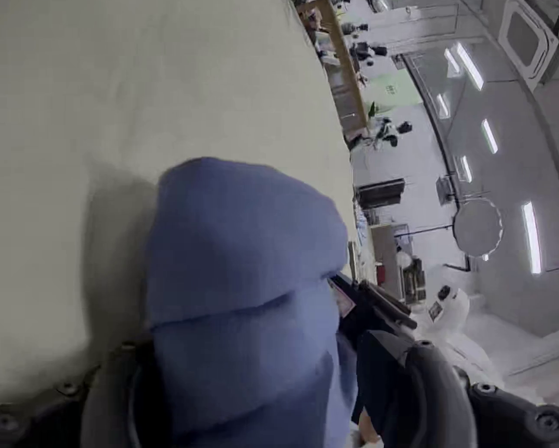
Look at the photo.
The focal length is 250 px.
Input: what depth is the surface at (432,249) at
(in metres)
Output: 6.01
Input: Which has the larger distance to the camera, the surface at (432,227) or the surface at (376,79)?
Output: surface at (432,227)
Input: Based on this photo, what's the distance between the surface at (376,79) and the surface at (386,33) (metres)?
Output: 1.87
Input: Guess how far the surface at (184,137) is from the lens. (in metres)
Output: 0.12
